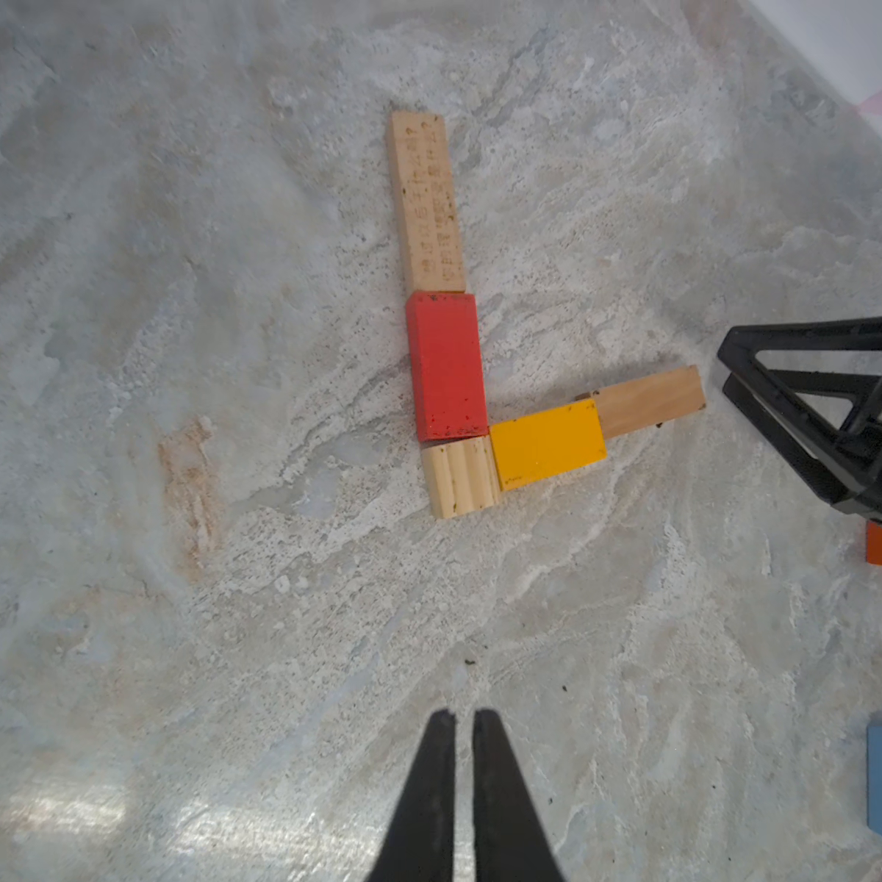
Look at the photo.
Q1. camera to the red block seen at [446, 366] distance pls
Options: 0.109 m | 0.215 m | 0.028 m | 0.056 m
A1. 0.215 m

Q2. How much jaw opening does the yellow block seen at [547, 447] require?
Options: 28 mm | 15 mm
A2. 28 mm

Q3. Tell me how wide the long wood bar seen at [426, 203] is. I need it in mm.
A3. 27 mm

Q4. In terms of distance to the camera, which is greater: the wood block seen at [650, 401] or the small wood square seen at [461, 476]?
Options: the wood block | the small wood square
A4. the wood block

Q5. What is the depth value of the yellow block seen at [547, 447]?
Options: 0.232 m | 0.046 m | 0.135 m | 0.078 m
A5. 0.232 m

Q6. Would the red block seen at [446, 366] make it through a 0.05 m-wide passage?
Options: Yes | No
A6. Yes

